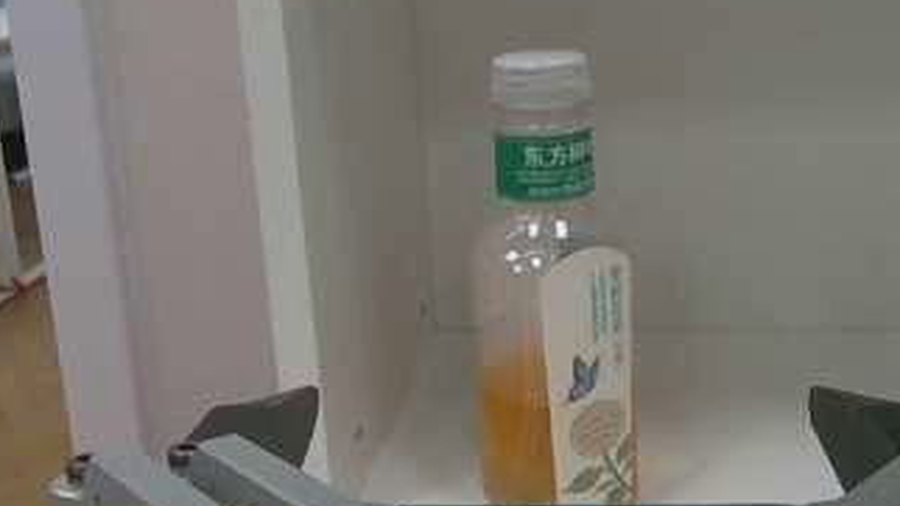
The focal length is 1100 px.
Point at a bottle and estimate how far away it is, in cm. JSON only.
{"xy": [552, 289], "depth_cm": 43.7}
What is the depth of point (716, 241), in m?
0.67
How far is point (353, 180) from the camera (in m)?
0.51
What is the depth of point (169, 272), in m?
0.73
